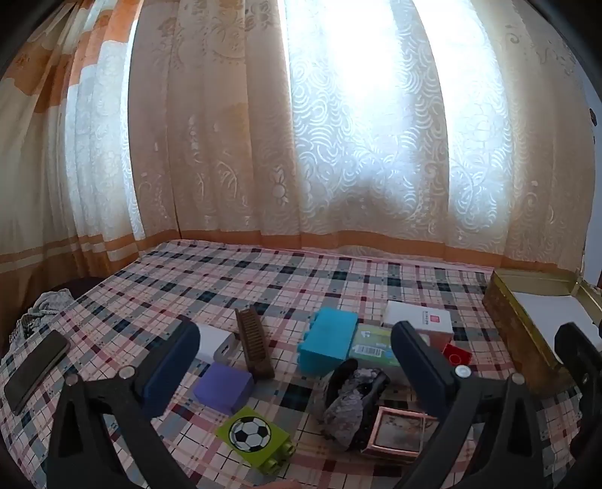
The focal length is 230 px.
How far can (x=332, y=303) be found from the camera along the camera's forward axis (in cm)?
28.7

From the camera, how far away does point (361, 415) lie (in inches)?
4.78

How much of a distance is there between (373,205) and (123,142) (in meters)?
0.605

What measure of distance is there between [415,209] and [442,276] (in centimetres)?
12.2

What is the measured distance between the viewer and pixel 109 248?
1.765 ft

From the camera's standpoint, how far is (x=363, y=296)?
0.296 m

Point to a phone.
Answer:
(35, 371)

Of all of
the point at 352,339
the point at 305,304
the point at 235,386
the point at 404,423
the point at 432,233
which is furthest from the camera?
the point at 432,233

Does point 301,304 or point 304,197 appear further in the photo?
point 304,197

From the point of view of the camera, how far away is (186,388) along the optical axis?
0.169m

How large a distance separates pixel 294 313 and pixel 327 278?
3.82 inches

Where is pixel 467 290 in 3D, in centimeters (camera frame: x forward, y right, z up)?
(28.2, 27.0, -5.2)

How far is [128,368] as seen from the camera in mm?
61

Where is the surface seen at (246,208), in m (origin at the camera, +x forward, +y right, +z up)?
(0.449, -0.096, 0.097)

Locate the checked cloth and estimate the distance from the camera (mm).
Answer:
(210, 278), 353 mm

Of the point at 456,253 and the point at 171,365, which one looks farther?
the point at 456,253

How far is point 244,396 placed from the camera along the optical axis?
15.7cm

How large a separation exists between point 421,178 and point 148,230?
2.065ft

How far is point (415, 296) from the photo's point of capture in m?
0.285

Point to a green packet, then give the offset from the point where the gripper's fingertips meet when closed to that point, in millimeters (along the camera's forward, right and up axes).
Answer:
(372, 344), offset (54, 69, -42)
